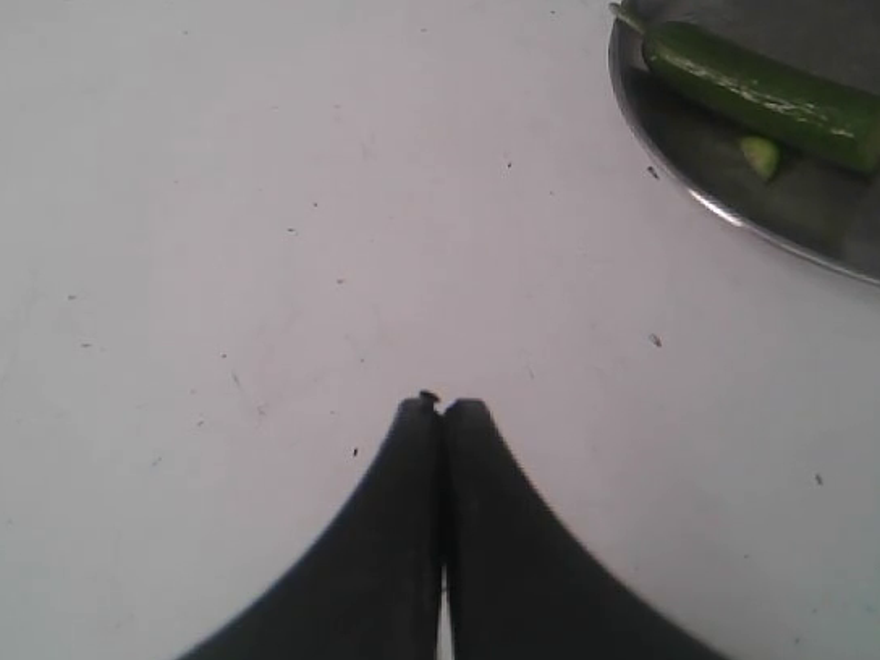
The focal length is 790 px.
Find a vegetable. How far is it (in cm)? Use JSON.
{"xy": [845, 126], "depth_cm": 26.2}
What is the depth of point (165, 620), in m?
0.21
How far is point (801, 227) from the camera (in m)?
0.27
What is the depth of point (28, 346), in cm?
28.6
